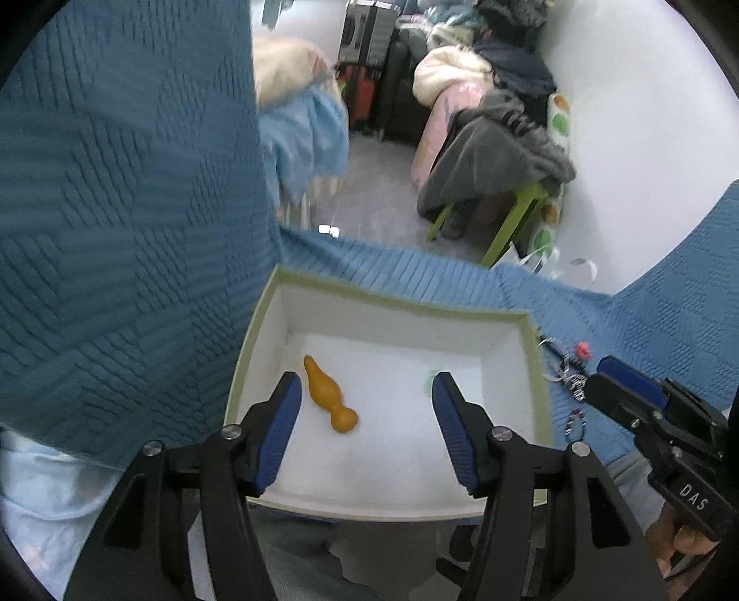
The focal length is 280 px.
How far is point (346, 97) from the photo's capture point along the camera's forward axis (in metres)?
1.270

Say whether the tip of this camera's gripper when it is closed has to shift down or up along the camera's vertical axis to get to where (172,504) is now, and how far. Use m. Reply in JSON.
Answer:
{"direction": "down", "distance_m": 0.020}

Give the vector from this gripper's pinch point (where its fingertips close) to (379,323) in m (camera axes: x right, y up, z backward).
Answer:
(0.013, 0.017, -0.141)

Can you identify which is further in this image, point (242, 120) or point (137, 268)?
point (242, 120)

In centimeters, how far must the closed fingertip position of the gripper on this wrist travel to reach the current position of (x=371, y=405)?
16.6

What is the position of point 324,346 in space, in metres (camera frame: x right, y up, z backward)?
(-0.046, -0.045, -0.307)

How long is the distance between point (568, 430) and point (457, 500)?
0.201m

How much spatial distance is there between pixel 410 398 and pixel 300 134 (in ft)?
1.417

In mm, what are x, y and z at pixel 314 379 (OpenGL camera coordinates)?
(-50, -72, -267)

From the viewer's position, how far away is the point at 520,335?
0.808 ft

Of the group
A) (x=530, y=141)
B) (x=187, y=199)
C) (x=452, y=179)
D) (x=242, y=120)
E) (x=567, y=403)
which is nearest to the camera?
(x=187, y=199)

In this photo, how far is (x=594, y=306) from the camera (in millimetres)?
460

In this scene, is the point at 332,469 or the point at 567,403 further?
the point at 567,403

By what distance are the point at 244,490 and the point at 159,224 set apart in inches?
6.81

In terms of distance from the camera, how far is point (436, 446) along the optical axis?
0.265 meters

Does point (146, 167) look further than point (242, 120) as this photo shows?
No

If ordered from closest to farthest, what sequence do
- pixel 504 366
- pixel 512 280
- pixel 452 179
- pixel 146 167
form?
pixel 146 167 → pixel 504 366 → pixel 512 280 → pixel 452 179

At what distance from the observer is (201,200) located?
7.63 inches

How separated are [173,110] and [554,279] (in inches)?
33.75

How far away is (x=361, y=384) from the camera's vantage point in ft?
0.957

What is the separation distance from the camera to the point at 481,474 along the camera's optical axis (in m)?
0.063

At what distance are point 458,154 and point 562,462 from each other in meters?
0.910

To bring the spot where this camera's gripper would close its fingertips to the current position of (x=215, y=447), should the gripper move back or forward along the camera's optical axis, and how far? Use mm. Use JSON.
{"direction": "back", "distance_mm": 64}

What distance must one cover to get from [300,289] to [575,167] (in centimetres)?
105.2

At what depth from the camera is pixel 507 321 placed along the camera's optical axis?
0.248 meters

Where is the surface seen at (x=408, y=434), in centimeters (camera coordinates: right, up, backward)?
(4.4, -13.3, -26.9)

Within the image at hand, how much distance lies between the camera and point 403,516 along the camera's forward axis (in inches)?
5.75
